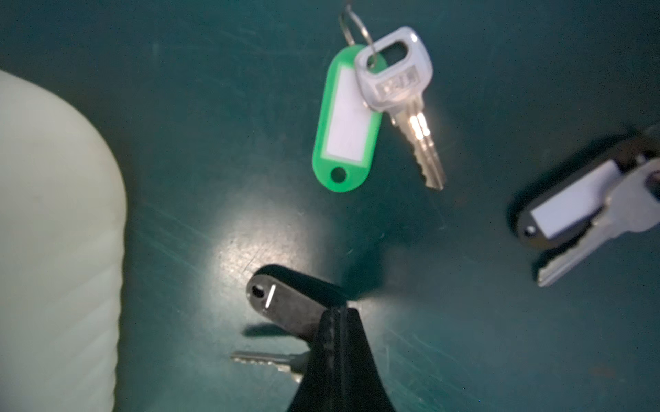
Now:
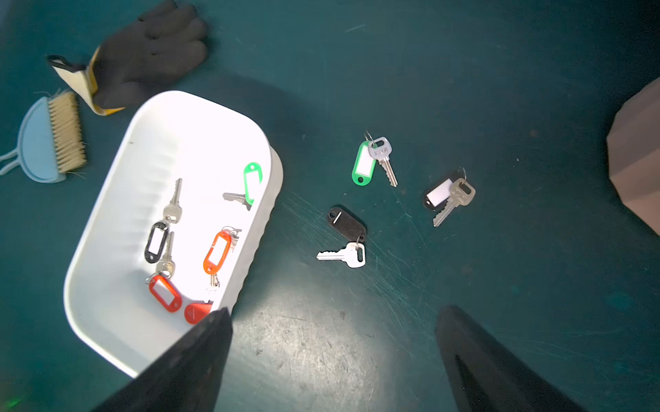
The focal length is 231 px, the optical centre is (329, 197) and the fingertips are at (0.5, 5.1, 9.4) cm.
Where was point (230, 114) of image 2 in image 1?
out of view
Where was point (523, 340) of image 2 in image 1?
out of view
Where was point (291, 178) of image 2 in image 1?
[152, 181]
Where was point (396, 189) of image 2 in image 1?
[442, 195]
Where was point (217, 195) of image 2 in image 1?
out of view
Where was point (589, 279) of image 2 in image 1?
out of view
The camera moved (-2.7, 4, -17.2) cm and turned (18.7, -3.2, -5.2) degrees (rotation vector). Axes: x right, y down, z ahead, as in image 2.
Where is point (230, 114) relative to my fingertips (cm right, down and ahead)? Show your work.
Match in image 1: out of view, so can't triangulate
Depth by eye ~ 22.0 cm
Right of the camera ~ -9.4 cm
Down from the camera ~ -7.3 cm
From the fingertips = (right, down, depth) - fingertips = (-9.4, -7.3, 22.0) - (0.5, 5.1, 9.4) = (-9.9, -12.4, 12.6) cm
Would the fingertips close on that exact spot? no
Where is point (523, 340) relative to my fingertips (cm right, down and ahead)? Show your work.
Match in image 1: out of view, so can't triangulate
Depth by eye ~ 22.0 cm
Right of the camera ~ 18.5 cm
Down from the camera ~ 12.7 cm
From the fingertips = (right, down, depth) - fingertips = (18.5, 12.7, 22.0) - (0.5, 5.1, 9.4) = (18.0, 7.6, 12.6) cm
Would the fingertips close on that exact spot? no
